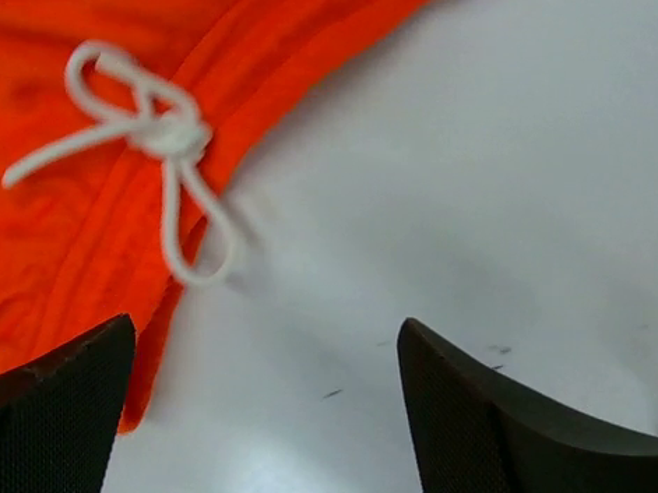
Sweeping the drawstring bow at (155, 137) away from the waistband at (288, 53) means moving it which way in the image, left or right?
=> left
Which way, left or right, would the drawstring bow at (155, 137) travel in the picture if someone kicked it straight away from the waistband at (288, 53)?
=> left
